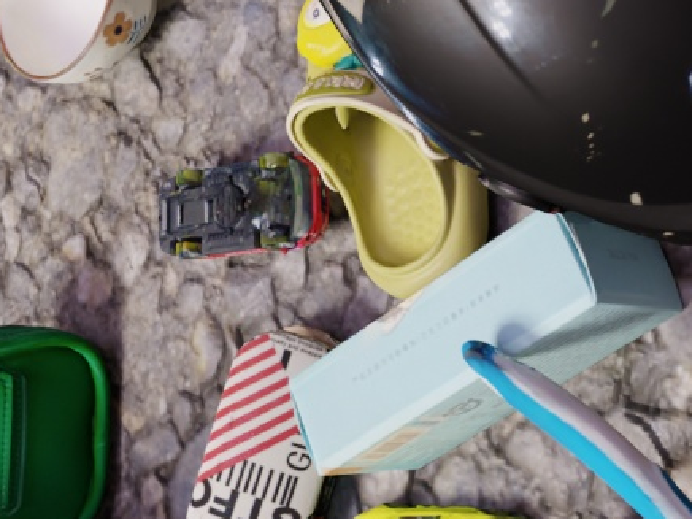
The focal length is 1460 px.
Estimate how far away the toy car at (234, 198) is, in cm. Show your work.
Endpoints: (159, 211), (328, 198)
True span ≈ 9.2 cm
Apparent span = √((328 - 159)² + (211 - 198)²) = 169 px
Distance from the camera = focal length × true span / apparent span = 1460 × 9.2 / 169 = 79.5 cm
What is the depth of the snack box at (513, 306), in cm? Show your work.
Endpoints: (308, 449), (652, 239)
True span ≈ 18.3 cm
Apparent span = √((652 - 308)² + (449 - 239)²) = 403 px
Distance from the camera = focal length × true span / apparent span = 1460 × 18.3 / 403 = 66.3 cm
